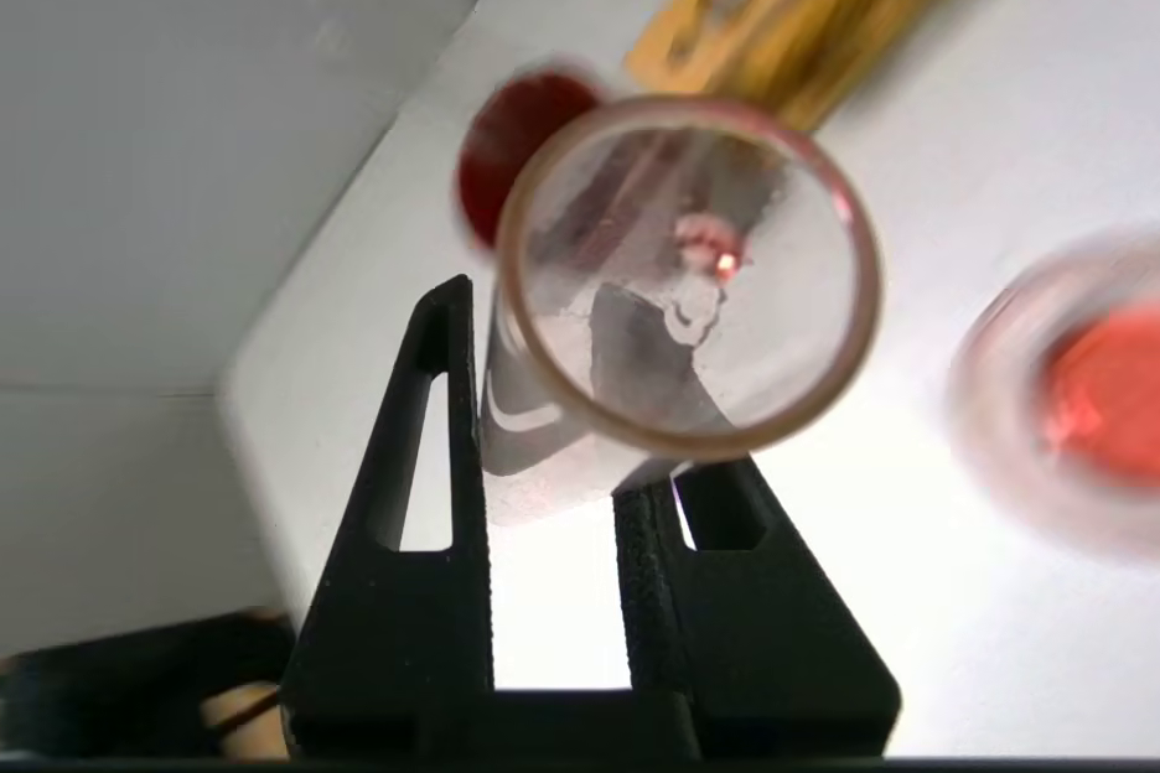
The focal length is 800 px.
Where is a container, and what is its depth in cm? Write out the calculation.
Pixel: (1132, 388)
Endpoints: (1109, 239), (1109, 551)
Apparent size = 551 - 239 = 312 px
Real size ≈ 10.2 cm
Depth = focal length × real size / apparent size = 800 × 10.2 / 312 = 26.2 cm
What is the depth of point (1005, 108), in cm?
28.7
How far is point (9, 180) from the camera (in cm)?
43.4
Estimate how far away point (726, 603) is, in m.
0.075
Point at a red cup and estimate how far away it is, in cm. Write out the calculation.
Pixel: (506, 145)
Endpoints: (461, 211), (567, 68)
Apparent size = √((567 - 461)² + (211 - 68)²) = 178 px
Real size ≈ 7.4 cm
Depth = focal length × real size / apparent size = 800 × 7.4 / 178 = 33.3 cm
